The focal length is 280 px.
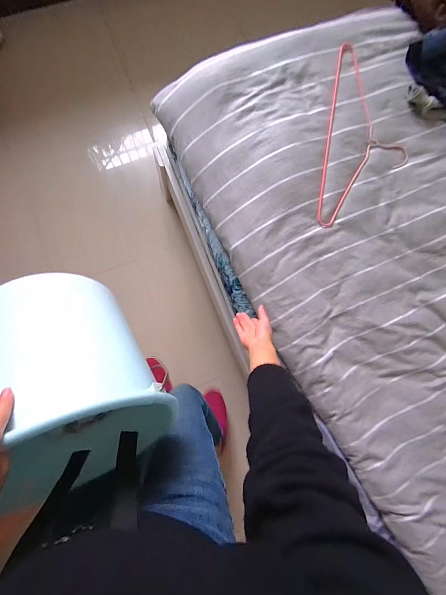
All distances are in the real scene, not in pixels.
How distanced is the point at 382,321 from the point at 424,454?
334mm

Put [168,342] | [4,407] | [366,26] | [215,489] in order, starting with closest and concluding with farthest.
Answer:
[4,407] < [215,489] < [366,26] < [168,342]

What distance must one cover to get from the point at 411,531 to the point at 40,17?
2174 mm

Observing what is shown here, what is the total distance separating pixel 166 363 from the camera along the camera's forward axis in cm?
116.0

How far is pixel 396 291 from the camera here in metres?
0.712

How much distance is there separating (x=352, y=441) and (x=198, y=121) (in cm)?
87.9

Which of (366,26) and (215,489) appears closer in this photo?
(215,489)

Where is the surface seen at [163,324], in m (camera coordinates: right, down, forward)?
(-0.258, 0.114, 1.200)

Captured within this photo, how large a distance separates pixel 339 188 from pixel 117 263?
3.140ft

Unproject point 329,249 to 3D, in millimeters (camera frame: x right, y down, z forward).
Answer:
(267, -120, 700)

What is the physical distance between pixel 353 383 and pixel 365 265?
0.299 meters

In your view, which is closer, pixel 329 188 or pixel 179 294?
pixel 329 188

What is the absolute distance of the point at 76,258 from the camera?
4.106 ft

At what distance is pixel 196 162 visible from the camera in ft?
2.358

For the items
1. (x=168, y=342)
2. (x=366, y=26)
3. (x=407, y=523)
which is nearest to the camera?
(x=407, y=523)

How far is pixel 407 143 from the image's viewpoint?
736mm

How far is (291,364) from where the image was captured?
0.710 meters

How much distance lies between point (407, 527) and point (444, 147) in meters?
0.949

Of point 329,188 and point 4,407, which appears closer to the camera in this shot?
point 4,407

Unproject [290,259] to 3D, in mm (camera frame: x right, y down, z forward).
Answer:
(168, -96, 695)

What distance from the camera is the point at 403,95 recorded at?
73.1 centimetres

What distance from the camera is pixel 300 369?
69.5 centimetres

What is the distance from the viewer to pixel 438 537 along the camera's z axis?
65.0cm
